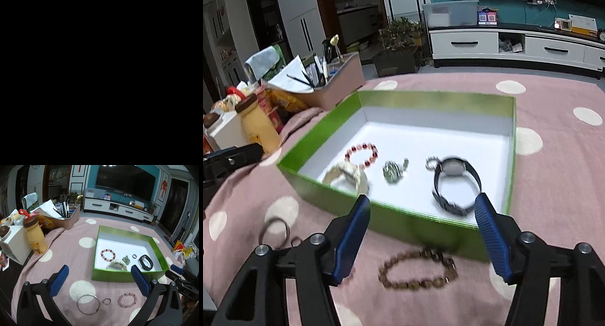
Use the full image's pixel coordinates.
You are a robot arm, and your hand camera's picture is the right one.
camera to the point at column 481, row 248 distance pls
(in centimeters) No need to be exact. That's 15 cm.
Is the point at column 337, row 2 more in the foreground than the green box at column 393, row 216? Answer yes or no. No
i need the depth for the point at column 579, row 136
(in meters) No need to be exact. Close to 0.25 m.
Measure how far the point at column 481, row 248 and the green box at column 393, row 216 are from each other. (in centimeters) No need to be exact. The distance is about 8 cm.
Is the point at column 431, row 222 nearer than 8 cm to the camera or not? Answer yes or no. No
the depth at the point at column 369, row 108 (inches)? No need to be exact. About 15 in.
